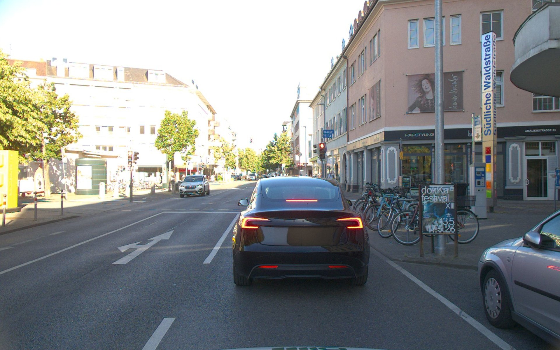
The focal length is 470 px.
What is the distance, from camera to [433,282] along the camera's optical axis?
6.65 meters

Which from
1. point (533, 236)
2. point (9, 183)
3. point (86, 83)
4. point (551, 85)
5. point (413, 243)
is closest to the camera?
point (533, 236)

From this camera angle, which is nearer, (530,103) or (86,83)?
(530,103)

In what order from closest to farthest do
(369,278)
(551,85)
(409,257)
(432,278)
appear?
(369,278) < (432,278) < (409,257) < (551,85)

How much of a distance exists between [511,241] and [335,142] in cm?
4239

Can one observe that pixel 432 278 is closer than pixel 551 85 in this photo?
Yes

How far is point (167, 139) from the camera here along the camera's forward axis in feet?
143

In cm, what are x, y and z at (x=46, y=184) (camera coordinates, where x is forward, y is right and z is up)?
(3325, -1679, -82)

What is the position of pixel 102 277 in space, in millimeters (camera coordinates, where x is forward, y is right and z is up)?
(7026, -2718, -1493)

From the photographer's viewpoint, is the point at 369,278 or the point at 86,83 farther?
the point at 86,83

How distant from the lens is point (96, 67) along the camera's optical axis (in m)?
79.2

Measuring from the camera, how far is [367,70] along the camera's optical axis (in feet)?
105

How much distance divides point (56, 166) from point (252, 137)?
2903 centimetres

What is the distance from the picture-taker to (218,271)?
7.49 m

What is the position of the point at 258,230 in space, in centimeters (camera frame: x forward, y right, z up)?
(575, -31, -68)

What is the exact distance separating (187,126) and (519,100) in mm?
36683

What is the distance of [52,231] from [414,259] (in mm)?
10839

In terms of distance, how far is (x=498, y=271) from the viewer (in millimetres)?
4884

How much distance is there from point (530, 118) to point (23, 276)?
25001mm

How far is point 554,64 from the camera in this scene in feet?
33.4

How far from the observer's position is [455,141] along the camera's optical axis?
2620 centimetres

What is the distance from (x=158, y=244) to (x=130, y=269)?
258 cm

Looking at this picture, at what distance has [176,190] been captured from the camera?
41.5m
